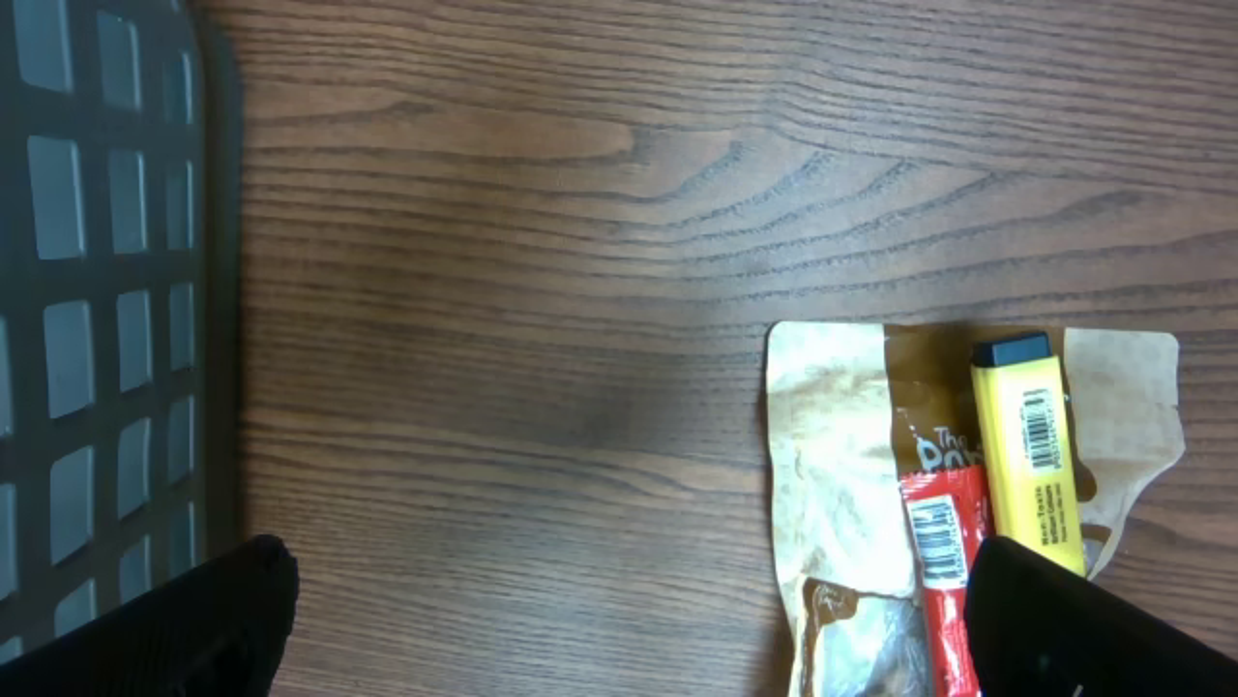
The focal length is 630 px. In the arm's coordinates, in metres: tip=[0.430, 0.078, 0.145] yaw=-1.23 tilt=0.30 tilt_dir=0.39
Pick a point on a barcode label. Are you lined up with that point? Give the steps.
Barcode label: pixel (1037, 413)
Going straight down, the gripper lands at: (621, 374)
Error right in the picture ≈ 0.136 m
Error up in the picture ≈ -0.003 m
Picture right, in the arm's axes = (cos(yaw), sin(yaw)) = (cos(-1.23), sin(-1.23)) = (0.334, -0.942)
Picture up, in the arm's axes = (-sin(yaw), cos(yaw)) = (0.942, 0.334)
Move = error right * picture right + error up * picture up = 0.136 * (0.334, -0.942) + (-0.003) * (0.942, 0.334) = (0.043, -0.129) m
Goal = tip + move = (0.430, 0.078) + (0.043, -0.129) = (0.473, -0.051) m
Distance to move = sqrt(0.043^2 + (-0.129)^2) = 0.136 m
Lined up (within 0.02 m)? 0.136 >= 0.02, so no
